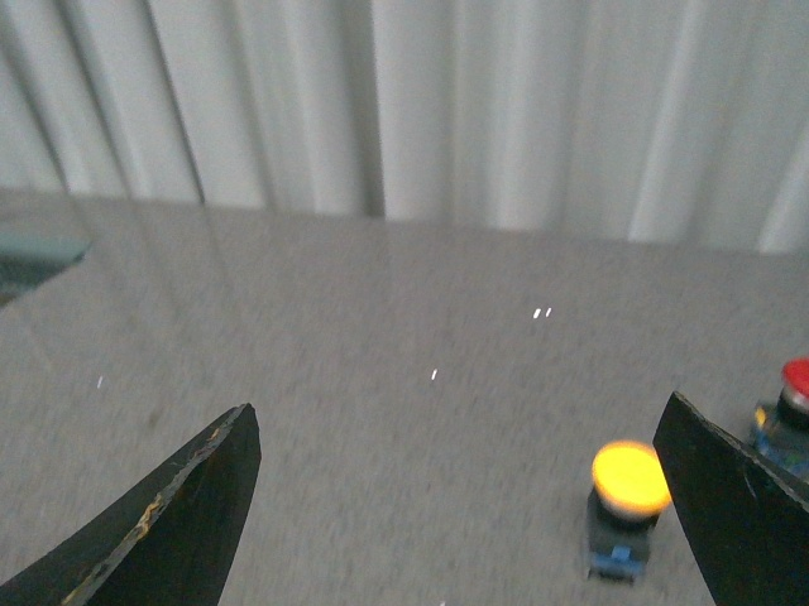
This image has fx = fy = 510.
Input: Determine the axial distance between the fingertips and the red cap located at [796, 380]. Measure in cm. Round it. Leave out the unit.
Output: 14
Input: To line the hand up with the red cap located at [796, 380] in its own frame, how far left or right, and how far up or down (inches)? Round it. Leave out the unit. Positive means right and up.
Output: [8, -4]
